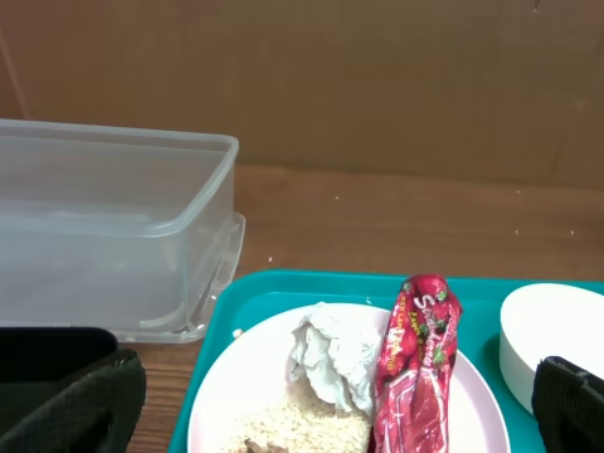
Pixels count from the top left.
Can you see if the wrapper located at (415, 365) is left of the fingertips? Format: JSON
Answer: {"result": false}
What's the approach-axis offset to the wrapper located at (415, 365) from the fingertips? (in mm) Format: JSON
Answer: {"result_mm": 117}
